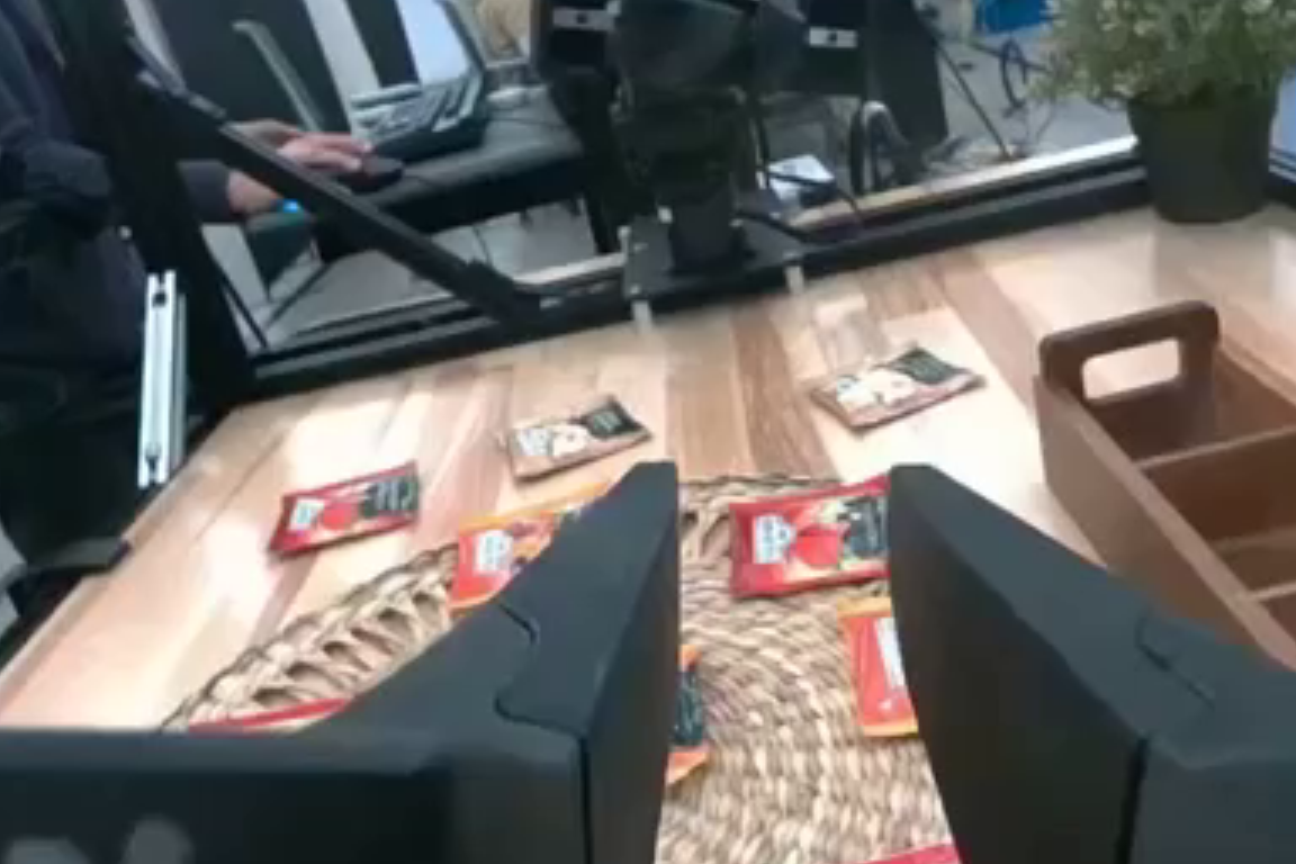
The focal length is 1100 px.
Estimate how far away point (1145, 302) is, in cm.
60.5
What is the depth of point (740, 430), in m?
0.568
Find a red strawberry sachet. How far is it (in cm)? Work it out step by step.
Position in the image: (356, 507)
Edge pixels: (276, 528), (420, 491)
Size in pixels = √((420 − 276)² + (528 − 491)²) = 149 px
Real size ≈ 7.7 cm
Depth = focal length × real size ÷ size in pixels = 1100 × 7.7 ÷ 149 = 56.8 cm
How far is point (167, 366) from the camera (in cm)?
72.1
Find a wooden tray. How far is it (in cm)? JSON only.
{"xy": [1233, 507], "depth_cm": 37.7}
